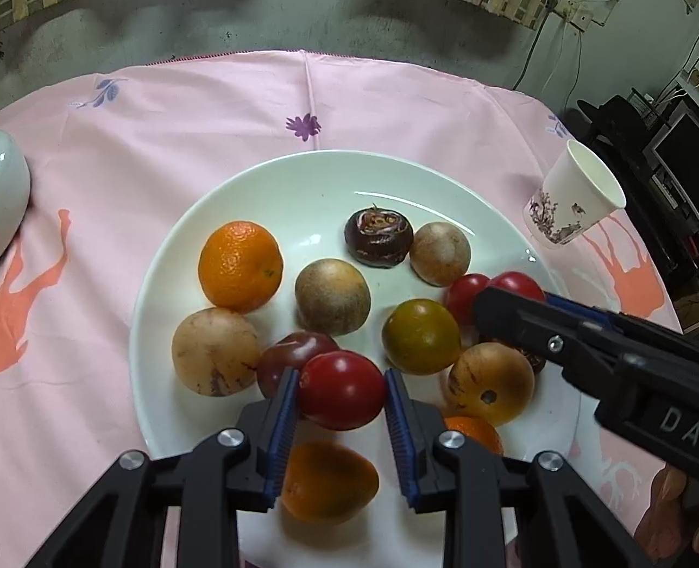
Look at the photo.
**What's the z-distance of point (585, 256) from the camera in centimetres?**
approximately 27.1cm

**What's the z-distance of point (598, 237) from the camera in centimetres?**
approximately 28.9cm

**What's the z-distance of point (274, 253) from the camera in centimetres?**
approximately 16.3cm

**What's the z-distance of point (387, 264) from the camera in centimetres?**
approximately 20.4cm

**What's the z-distance of point (414, 347) from the camera in centimetres?**
approximately 15.6cm

**What's the z-distance of point (317, 435) from the camera in centimetres?**
approximately 15.4cm

**i need the depth for point (490, 260)
Give it in centimetres.**
approximately 22.7cm

